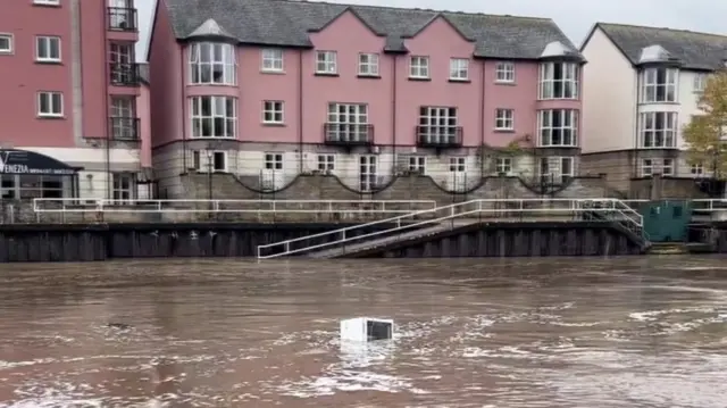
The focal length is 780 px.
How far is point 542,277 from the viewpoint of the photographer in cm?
2366

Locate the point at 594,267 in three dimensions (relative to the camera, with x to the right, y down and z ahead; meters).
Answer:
(8.12, 2.24, 27.30)

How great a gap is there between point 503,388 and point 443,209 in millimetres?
27116

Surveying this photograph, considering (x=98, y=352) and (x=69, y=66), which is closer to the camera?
(x=98, y=352)

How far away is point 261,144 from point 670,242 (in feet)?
72.0

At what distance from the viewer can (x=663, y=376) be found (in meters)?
9.83

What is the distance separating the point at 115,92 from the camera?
128ft

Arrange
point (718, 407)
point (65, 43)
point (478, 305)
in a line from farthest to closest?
point (65, 43) → point (478, 305) → point (718, 407)

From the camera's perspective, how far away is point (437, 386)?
934 centimetres

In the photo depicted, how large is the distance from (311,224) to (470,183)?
16.9 meters

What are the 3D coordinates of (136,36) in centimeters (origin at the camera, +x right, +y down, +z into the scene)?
(-1148, -846, 3934)

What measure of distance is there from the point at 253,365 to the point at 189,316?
194 inches

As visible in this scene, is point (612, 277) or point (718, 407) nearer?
point (718, 407)

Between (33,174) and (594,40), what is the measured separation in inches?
1541

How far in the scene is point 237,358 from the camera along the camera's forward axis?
10.9m

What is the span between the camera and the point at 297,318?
14695mm

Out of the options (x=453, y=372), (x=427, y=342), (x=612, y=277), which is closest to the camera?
(x=453, y=372)

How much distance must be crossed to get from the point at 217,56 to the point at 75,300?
87.3 ft

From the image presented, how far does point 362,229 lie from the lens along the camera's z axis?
3241 cm

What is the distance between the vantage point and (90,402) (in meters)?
8.62

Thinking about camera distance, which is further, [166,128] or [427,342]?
[166,128]

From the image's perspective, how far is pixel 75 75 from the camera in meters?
38.2

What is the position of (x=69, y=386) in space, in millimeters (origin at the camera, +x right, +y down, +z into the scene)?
(-3518, 2191, 9305)
